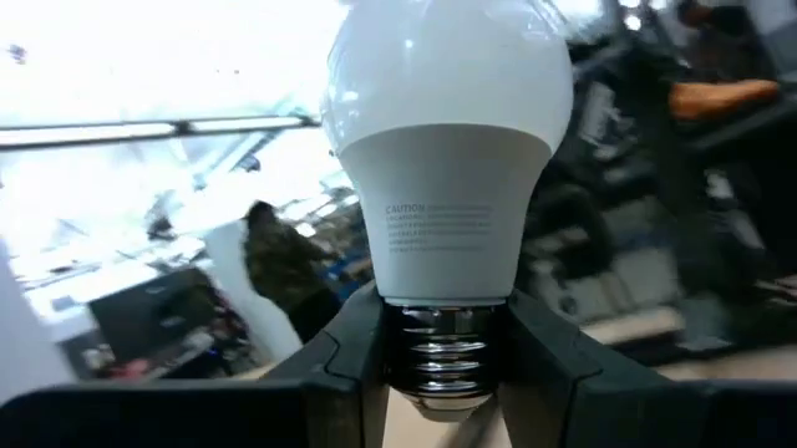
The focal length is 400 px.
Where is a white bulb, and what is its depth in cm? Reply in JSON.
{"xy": [446, 126], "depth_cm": 7.9}
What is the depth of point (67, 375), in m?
0.645
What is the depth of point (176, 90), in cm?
290.5
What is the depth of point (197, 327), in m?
2.451
